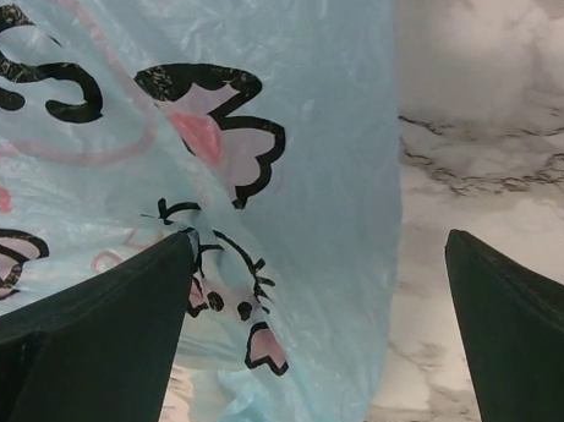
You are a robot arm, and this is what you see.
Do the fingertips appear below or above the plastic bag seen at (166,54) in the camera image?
Below.
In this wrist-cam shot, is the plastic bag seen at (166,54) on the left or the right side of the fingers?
Left.
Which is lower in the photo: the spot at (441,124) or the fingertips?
The fingertips.
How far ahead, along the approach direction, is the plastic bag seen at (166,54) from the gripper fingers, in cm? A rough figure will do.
~5 centimetres.
